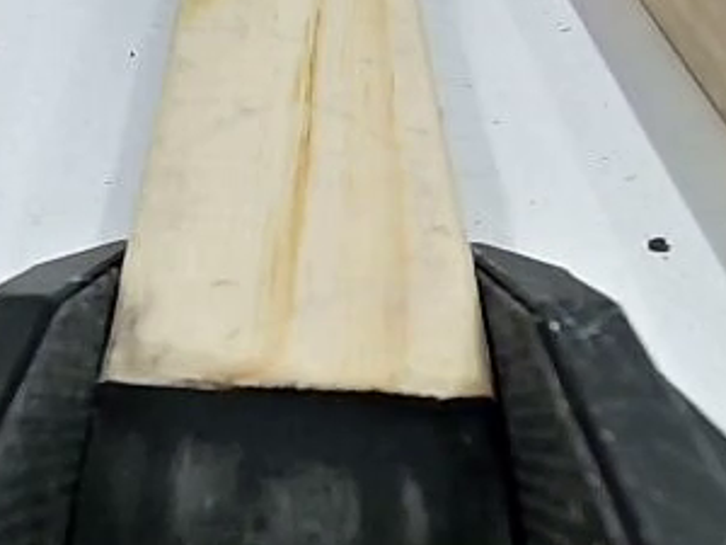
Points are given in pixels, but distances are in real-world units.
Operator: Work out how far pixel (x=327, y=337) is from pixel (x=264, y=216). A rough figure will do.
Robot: 2cm
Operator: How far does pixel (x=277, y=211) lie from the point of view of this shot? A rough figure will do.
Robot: 9cm
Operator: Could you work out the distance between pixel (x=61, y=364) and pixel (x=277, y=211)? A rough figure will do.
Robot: 3cm
